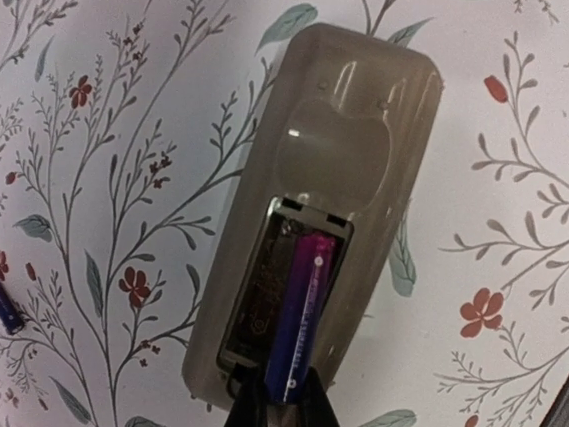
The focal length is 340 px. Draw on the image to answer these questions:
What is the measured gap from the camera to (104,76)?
124mm

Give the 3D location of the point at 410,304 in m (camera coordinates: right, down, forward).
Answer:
(0.043, 0.031, 0.109)

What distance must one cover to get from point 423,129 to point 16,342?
0.219 m

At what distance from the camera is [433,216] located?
4.18 inches

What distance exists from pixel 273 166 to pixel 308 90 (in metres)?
0.023

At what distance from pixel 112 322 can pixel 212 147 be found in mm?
85

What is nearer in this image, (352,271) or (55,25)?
(352,271)

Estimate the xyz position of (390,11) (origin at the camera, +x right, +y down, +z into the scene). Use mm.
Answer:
(38, -73, 104)

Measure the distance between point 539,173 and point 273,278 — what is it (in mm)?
100

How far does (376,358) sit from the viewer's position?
0.365 ft

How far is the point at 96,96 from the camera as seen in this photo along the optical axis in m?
0.125

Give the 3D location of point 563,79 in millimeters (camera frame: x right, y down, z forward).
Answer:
(108, -51, 94)

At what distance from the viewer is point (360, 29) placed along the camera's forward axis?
4.19 inches

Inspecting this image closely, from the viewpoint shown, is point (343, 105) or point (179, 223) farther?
point (179, 223)

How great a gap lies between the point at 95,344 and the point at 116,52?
0.129 m

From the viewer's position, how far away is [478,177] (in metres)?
0.103

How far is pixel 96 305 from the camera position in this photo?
129mm

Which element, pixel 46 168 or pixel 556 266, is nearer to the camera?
pixel 556 266

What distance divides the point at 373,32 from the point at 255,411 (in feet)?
0.398

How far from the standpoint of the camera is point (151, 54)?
0.120 meters

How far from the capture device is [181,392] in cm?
12.5
